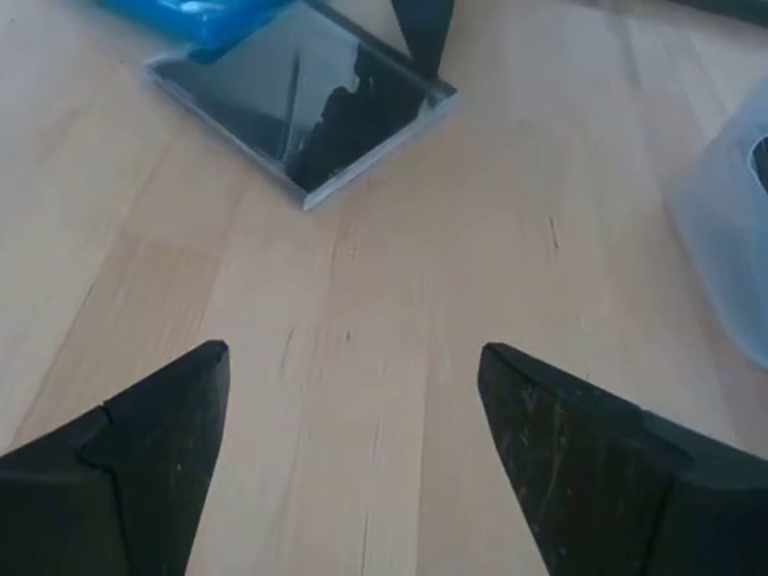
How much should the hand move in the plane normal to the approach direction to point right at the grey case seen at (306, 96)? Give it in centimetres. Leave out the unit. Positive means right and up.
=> [-1.2, 5.3]
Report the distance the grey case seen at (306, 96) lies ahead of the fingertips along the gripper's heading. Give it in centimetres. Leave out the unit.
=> 21.9
